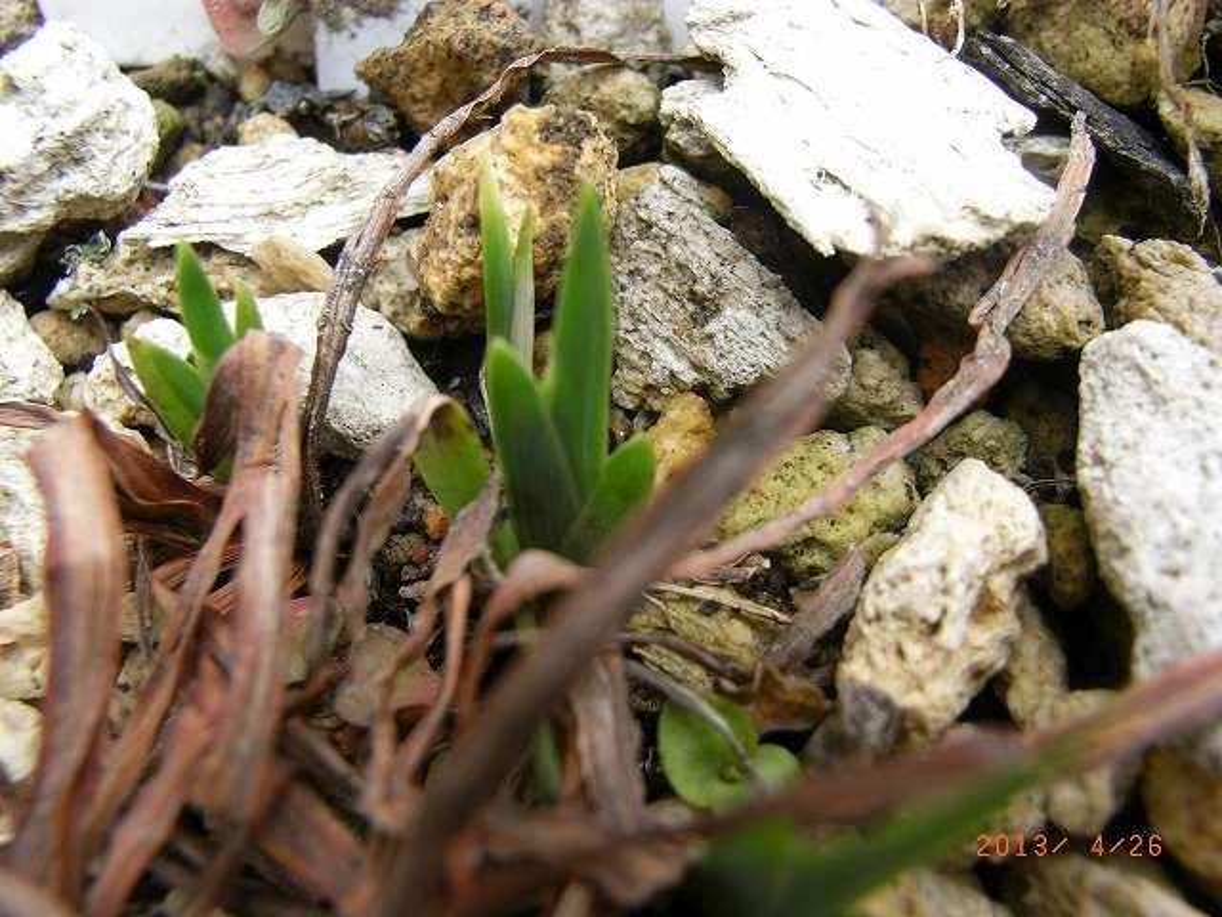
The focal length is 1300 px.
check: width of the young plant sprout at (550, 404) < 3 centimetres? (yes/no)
yes

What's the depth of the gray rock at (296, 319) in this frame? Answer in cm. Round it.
13

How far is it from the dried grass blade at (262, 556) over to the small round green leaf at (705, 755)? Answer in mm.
36

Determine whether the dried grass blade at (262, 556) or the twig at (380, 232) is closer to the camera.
dried grass blade

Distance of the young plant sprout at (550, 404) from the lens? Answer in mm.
99

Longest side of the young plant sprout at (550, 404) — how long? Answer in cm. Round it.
3

